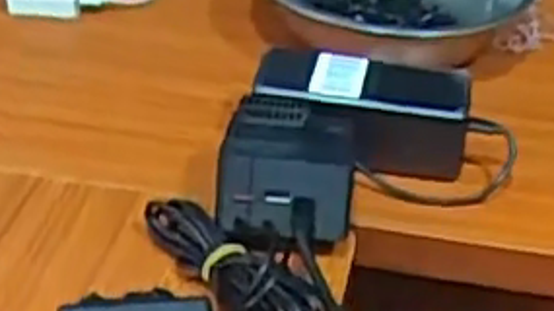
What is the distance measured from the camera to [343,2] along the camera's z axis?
0.841m

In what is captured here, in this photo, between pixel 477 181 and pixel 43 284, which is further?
pixel 477 181

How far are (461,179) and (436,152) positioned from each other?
24 millimetres

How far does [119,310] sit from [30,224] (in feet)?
0.399

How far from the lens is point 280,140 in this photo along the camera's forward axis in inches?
22.59

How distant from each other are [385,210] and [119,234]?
14.9 cm

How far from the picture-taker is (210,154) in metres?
0.673

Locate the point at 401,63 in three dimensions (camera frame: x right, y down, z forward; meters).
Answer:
(0.081, -0.060, 0.711)

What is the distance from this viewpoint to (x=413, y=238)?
0.617m

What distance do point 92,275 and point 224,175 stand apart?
0.283ft

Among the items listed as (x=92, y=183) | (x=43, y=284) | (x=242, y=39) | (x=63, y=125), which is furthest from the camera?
(x=242, y=39)

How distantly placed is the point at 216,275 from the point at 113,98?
0.205 m

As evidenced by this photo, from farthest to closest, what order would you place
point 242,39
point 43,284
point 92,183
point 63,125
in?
point 242,39 → point 63,125 → point 92,183 → point 43,284

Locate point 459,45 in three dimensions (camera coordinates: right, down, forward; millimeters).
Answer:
(121, -73, 722)

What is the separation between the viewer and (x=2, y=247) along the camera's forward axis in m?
0.593

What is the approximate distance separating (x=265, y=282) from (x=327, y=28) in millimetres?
230

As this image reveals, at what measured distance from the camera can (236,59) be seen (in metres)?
0.765

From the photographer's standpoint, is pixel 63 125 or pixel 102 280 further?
pixel 63 125

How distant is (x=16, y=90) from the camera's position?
28.42 inches

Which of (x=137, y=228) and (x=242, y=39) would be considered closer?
(x=137, y=228)

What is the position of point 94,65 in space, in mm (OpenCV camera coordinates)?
(-119, -59, 738)

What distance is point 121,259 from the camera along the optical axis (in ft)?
1.932

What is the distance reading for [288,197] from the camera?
57.2cm
